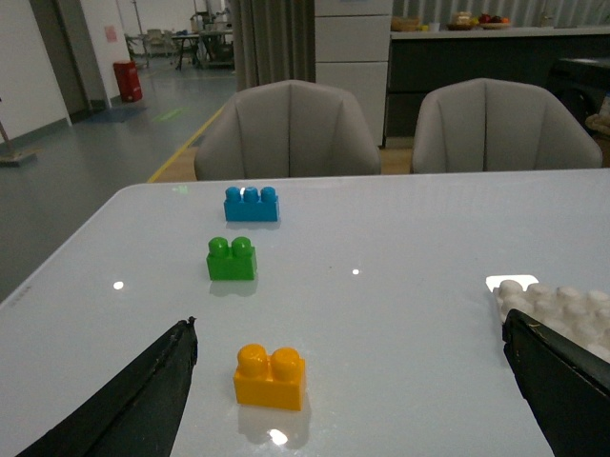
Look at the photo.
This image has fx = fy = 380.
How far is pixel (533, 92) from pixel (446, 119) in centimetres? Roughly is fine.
25 cm

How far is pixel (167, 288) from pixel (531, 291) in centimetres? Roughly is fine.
48 cm

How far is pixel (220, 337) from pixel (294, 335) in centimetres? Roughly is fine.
9 cm

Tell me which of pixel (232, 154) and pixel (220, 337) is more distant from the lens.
pixel (232, 154)

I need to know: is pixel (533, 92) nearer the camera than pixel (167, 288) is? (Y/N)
N

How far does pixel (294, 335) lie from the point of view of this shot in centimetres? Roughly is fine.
45 cm

